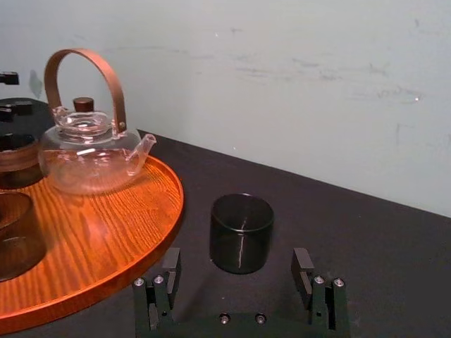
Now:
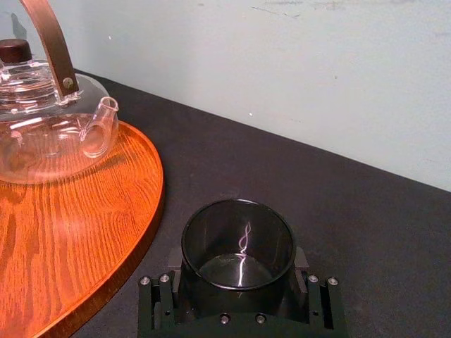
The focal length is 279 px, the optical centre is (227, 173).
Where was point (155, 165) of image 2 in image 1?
[172, 182]
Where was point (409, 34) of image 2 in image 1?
[331, 98]
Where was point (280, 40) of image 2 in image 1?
[254, 98]
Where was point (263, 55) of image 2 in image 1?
[243, 108]
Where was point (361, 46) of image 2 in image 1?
[306, 103]
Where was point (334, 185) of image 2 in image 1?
[295, 192]
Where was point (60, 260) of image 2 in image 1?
[123, 237]
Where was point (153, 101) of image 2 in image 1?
[157, 140]
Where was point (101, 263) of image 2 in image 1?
[151, 237]
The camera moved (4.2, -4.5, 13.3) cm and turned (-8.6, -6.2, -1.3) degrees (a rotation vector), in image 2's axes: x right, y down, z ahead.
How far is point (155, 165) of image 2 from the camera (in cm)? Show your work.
Same point in image 1: (172, 182)
Lens distortion: small
With the camera's turn undone = (172, 182) rotated by (8.6, 6.2, 1.3) degrees = (203, 139)
Disparity in x = 203 - 155 = 48 px
Pixels from centre = 203 - 227 = -24 px
Depth = (focal length * move right - pixels from centre * move ahead) / disparity = (279 * 4.2 - (-24) * 13.3) / 48 = (1171.8 - (-319.2)) / 48 = 1491 / 48 = 31.1 cm
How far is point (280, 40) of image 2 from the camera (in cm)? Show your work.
Same point in image 1: (254, 98)
Lens distortion: small
With the camera's turn undone = (254, 98) rotated by (8.6, 6.2, 1.3) degrees = (290, 50)
Disparity in x = 290 - 280 = 10 px
Pixels from centre = 290 - 227 = 63 px
Depth = (focal length * move right - pixels from centre * move ahead) / disparity = (279 * 4.2 - 63 * 13.3) / 10 = (1171.8 - 837.9) / 10 = 333.9 / 10 = 33.4 cm
